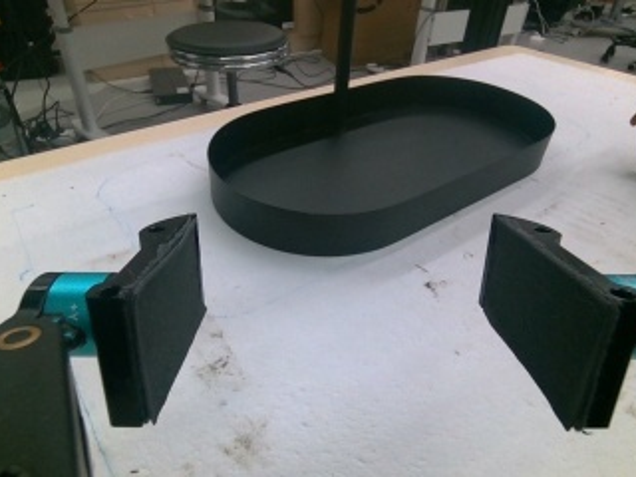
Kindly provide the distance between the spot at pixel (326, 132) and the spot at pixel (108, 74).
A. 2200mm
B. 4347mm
A
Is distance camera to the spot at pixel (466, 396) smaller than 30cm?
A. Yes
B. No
A
